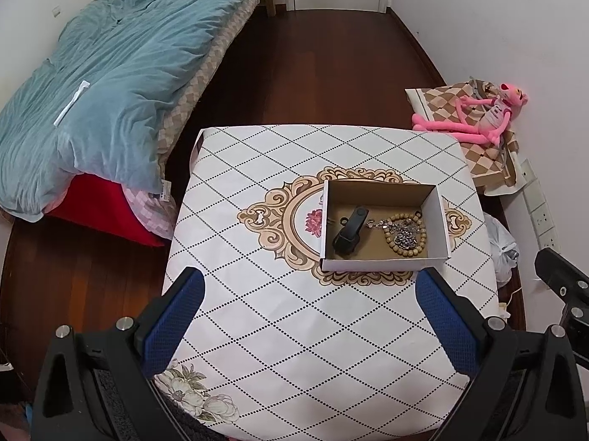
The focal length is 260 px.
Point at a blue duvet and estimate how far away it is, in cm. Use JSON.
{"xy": [110, 77], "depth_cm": 42.2}
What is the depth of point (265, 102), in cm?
126.2
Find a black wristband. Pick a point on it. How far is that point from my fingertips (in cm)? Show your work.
Where the fingertips would meet: at (308, 261), depth ≈ 13.1 cm
Black wristband: at (350, 231), depth ≈ 36.1 cm
Forward = object depth − fingertip depth = 36.1 − 13.1 = 23.0 cm
Right of the fingertips ≈ 5.9 cm
Down from the fingertips ≈ 1.8 cm
Distance = √(forward² + right² + down²) = √(23.0² + 5.9² + 1.8²) = 23.8 cm
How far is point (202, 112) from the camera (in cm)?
124.6
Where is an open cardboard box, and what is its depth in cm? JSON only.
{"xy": [439, 217], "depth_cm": 35.5}
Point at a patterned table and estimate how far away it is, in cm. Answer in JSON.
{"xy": [307, 328], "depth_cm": 33.8}
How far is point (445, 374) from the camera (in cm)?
28.3
